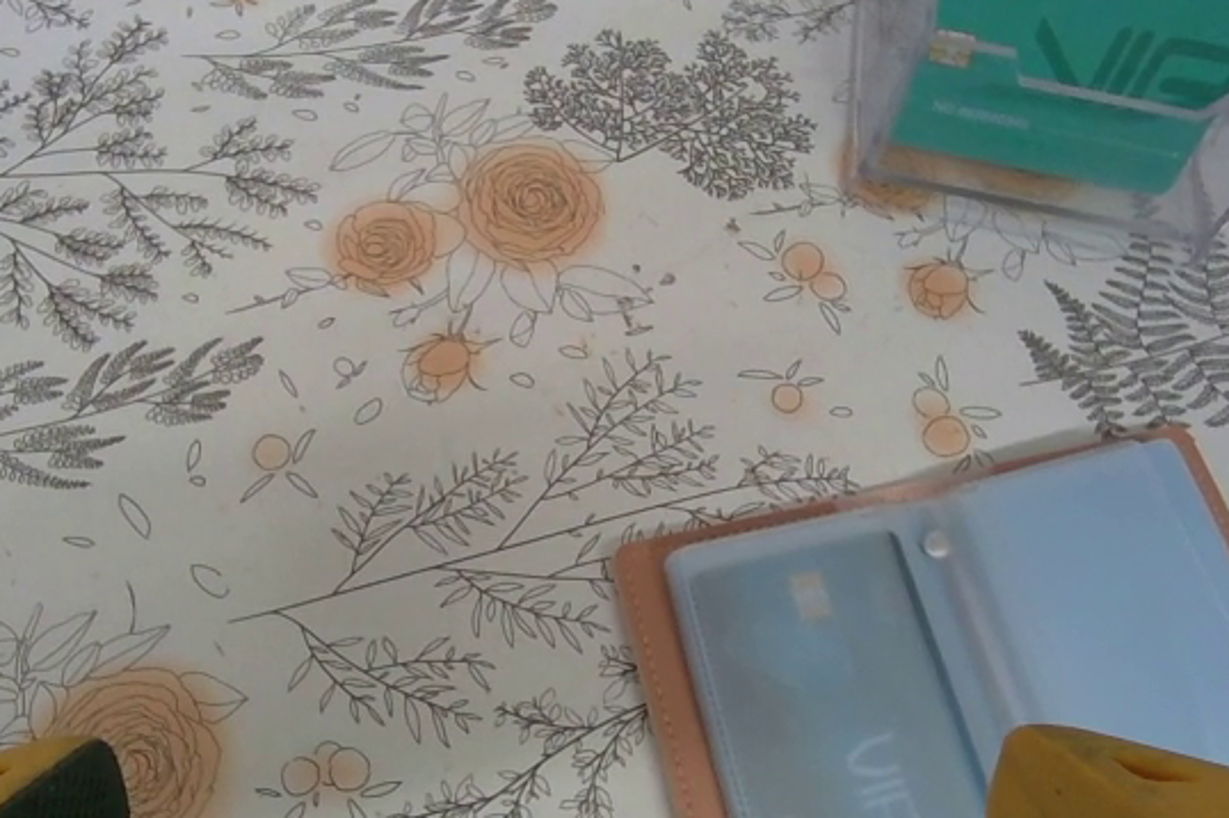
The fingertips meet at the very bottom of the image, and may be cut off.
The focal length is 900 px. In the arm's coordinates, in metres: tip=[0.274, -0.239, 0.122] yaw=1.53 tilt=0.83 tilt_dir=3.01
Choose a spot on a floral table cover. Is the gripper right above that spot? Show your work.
Floral table cover: pixel (314, 266)
Spot straight below the gripper: (512, 792)
Error right in the picture: about -0.052 m
Error up in the picture: about 0.131 m
Picture right, in the arm's axes = (cos(yaw), sin(yaw)) = (cos(1.53), sin(1.53)) = (0.041, 0.999)
Picture up, in the arm's axes = (-sin(yaw), cos(yaw)) = (-0.999, 0.041)
Move = error right * picture right + error up * picture up = -0.052 * (0.041, 0.999) + 0.131 * (-0.999, 0.041) = (-0.133, -0.047) m
New position = tip + move = (0.274, -0.239) + (-0.133, -0.047) = (0.141, -0.286) m
Length of the move = sqrt((-0.133)^2 + (-0.047)^2) = 0.141 m
Lined up (within 0.02 m)? 0.141 >= 0.02, so no
